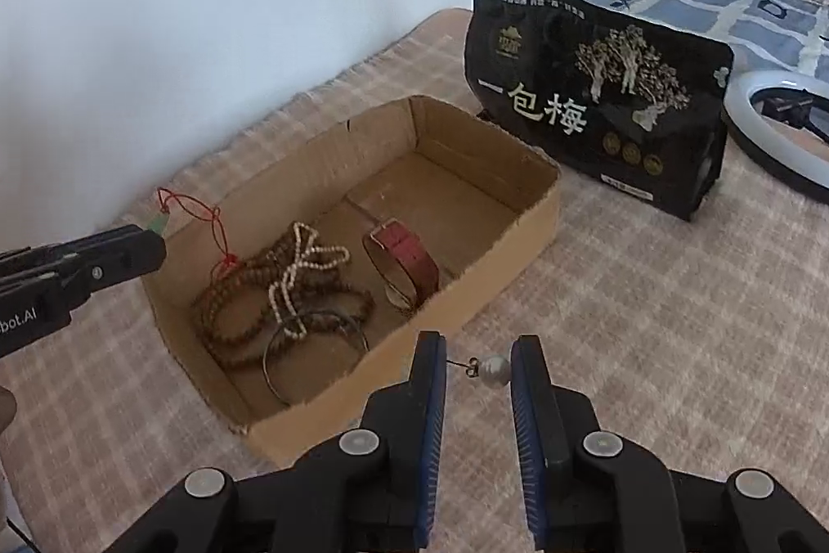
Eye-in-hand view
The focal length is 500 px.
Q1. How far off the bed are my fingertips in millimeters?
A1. 158mm

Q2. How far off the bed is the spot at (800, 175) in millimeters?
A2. 15mm

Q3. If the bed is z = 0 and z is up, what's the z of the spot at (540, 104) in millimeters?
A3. 45mm

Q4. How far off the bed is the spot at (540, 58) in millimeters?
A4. 83mm

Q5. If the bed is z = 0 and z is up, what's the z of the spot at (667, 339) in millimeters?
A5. 0mm

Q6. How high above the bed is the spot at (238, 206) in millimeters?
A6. 51mm

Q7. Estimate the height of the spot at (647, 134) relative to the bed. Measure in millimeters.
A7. 58mm

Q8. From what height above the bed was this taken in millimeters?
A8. 275mm

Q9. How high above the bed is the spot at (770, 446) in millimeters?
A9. 0mm

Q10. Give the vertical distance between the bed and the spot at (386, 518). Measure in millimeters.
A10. 196mm

